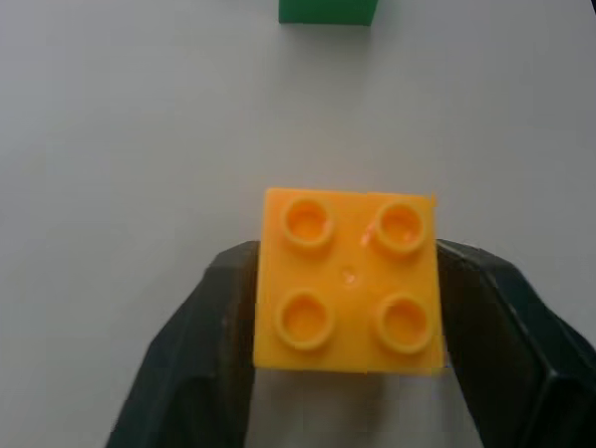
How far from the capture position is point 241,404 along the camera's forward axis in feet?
0.237

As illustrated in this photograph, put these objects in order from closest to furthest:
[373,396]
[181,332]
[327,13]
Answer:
[181,332]
[373,396]
[327,13]

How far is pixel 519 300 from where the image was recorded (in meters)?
0.067

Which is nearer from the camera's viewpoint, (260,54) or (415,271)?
(415,271)

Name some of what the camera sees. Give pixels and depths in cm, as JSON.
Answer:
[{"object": "orange-yellow cube", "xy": [349, 278], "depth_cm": 7.6}]

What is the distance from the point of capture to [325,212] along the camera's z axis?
0.259ft

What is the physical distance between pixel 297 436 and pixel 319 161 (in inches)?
2.79

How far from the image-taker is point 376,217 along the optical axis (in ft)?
0.254

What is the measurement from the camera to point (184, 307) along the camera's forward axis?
0.069 meters

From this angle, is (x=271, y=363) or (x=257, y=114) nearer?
(x=271, y=363)

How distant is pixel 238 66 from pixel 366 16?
0.148ft

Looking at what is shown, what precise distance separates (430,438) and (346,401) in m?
0.020

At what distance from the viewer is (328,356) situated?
0.073 meters

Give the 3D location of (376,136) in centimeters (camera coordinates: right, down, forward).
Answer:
(2.3, -2.6, 11.6)

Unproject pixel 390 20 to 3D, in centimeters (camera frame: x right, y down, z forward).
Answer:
(3.0, -6.6, 12.7)

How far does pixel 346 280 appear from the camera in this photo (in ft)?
0.250

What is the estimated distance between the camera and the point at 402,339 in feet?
0.243

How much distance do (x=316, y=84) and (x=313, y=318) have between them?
3.02 inches
